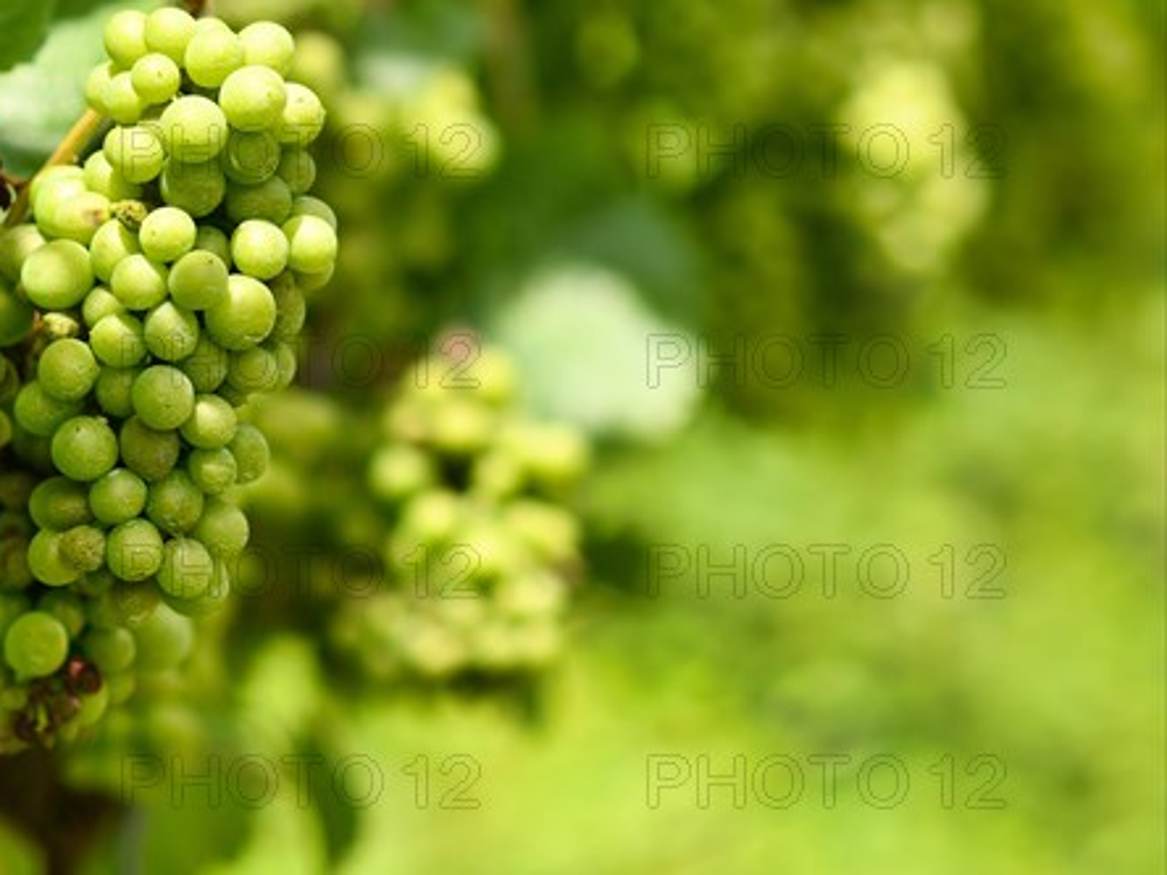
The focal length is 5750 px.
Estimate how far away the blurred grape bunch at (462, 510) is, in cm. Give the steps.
Endpoints: (495, 348), (430, 682)
True size ≈ 9.4 cm
Apparent size = sqrt((495 - 430)^2 + (682 - 348)^2) = 340 px
Distance from the camera = focal length * true size / apparent size = 5750 * 9.4 / 340 = 159.0 cm
